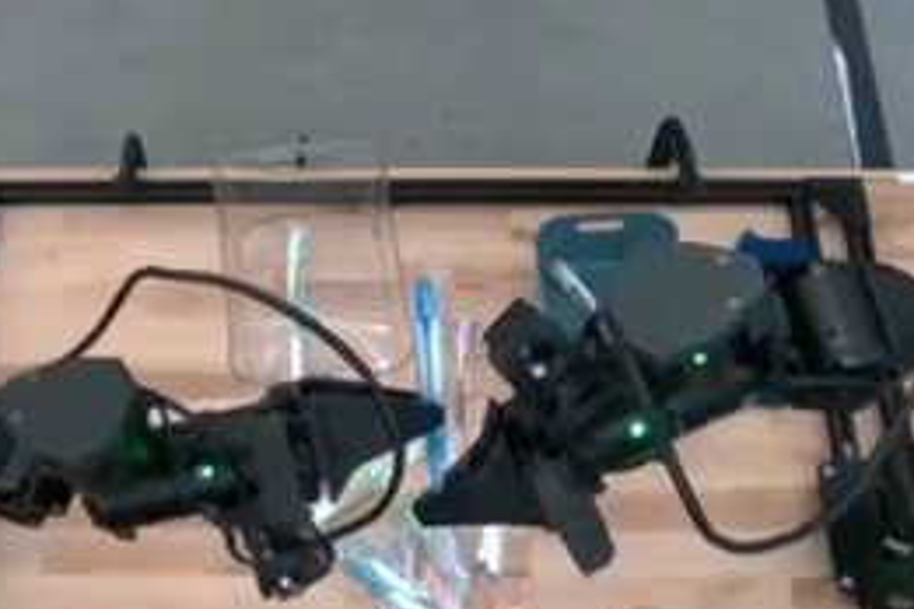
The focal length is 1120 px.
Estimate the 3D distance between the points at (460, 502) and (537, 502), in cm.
9.4
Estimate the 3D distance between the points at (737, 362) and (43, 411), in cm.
35.3
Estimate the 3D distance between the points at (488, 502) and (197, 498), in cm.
16.4
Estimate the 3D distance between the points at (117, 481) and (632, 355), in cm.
28.8
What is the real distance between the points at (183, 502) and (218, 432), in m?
0.045
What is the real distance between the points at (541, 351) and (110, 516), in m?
0.260
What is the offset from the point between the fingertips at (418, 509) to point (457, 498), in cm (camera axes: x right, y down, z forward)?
2.1, -0.9, -1.9
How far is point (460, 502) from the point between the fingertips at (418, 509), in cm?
3.1
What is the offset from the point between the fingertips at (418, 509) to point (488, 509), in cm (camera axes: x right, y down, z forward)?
3.9, -0.3, -1.9
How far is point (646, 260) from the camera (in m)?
0.551
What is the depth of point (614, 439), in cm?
60.8
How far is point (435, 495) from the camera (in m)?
0.644
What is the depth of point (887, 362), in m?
0.571
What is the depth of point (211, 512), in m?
0.629
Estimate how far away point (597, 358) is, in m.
0.631
